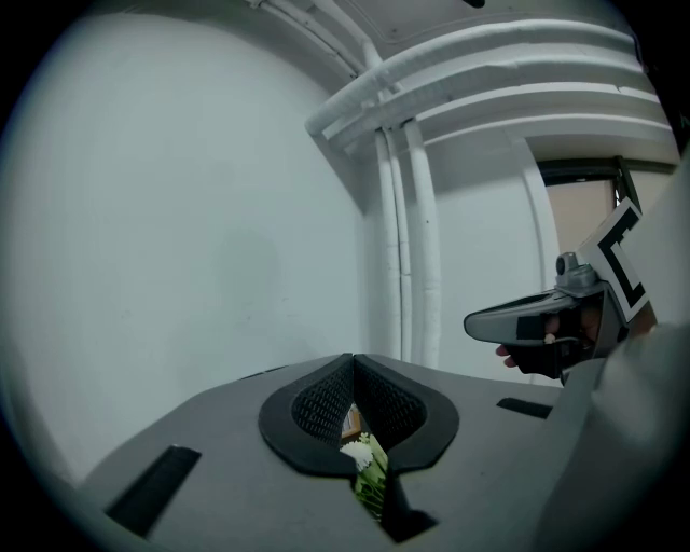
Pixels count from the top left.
Give me the range from the camera to the spot at pixel (372, 274). No need to be exact.
=> about 108cm
How far is the spot at pixel (360, 326) from where the picture was taken? No need to be exact.
=> about 104cm
the spot at pixel (438, 318) vs the spot at pixel (383, 205), which is further away
=> the spot at pixel (383, 205)
